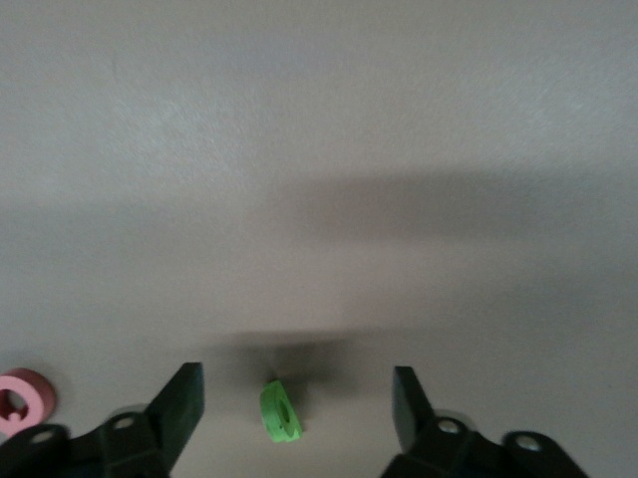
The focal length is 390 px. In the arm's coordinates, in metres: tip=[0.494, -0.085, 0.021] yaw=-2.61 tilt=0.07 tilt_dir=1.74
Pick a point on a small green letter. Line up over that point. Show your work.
Small green letter: at (280, 410)
Going straight down, the gripper lands at: (302, 359)
Gap right in the picture ≈ -0.010 m
Gap up in the picture ≈ -0.021 m
Picture right, in the arm's axes = (cos(yaw), sin(yaw)) = (cos(-2.61), sin(-2.61)) = (-0.862, -0.507)
Picture up, in the arm's axes = (-sin(yaw), cos(yaw)) = (0.507, -0.862)
Move = gap right × picture right + gap up × picture up = -0.010 × (-0.862, -0.507) + (-0.021) × (0.507, -0.862) = (-0.002, 0.023) m
Target = tip + move = (0.494, -0.085) + (-0.002, 0.023) = (0.492, -0.062) m
Distance to move = √((-0.002)² + 0.023²) = 0.023 m
Already lined up (within 0.02 m)? 0.023 ≥ 0.02, so no
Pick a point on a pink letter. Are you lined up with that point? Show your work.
Pink letter: at (21, 398)
Going straight down, the gripper lands at: (302, 359)
Gap right in the picture ≈ -0.145 m
Gap up in the picture ≈ -0.020 m
Picture right, in the arm's axes = (cos(yaw), sin(yaw)) = (cos(-2.61), sin(-2.61)) = (-0.862, -0.507)
Picture up, in the arm's axes = (-sin(yaw), cos(yaw)) = (0.507, -0.862)
Move = gap right × picture right + gap up × picture up = -0.145 × (-0.862, -0.507) + (-0.020) × (0.507, -0.862) = (0.115, 0.091) m
Target = tip + move = (0.494, -0.085) + (0.115, 0.091) = (0.609, 0.006) m
Distance to move = √(0.115² + 0.091²) = 0.147 m
Lined up (within 0.02 m)? 0.147 ≥ 0.02, so no
